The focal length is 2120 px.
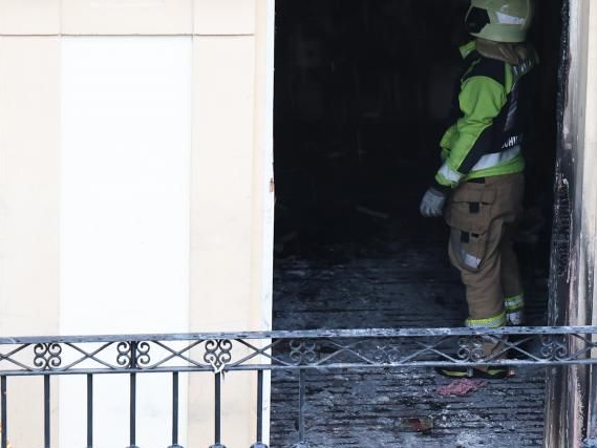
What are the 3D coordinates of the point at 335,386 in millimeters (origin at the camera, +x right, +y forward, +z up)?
(169, 9731, -743)

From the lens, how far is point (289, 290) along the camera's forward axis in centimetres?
1123

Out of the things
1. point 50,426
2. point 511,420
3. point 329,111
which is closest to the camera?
point 50,426

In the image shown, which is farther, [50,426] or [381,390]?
[381,390]

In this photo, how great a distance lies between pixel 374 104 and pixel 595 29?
244 inches

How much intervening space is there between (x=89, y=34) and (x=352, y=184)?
5.62m

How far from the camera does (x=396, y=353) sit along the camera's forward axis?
34.2ft

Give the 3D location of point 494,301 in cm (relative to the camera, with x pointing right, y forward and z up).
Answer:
(94, 1013, -37)

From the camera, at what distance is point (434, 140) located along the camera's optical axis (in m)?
13.5

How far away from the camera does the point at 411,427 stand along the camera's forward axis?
9249 millimetres

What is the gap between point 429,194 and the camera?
419 inches

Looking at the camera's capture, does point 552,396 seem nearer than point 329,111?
Yes

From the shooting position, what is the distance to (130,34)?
750cm

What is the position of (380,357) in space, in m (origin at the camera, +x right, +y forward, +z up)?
(0.40, 10.25, -0.64)

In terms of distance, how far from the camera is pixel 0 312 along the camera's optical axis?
773 cm

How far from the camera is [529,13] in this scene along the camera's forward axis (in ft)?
32.2

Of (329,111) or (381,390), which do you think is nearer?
(381,390)

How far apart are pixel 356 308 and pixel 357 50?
3276 mm

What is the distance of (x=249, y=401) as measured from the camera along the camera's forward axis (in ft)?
25.8

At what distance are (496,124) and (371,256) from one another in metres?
2.22

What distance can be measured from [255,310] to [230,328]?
11cm

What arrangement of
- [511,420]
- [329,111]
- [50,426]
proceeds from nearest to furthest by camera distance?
[50,426], [511,420], [329,111]

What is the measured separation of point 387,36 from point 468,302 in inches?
154
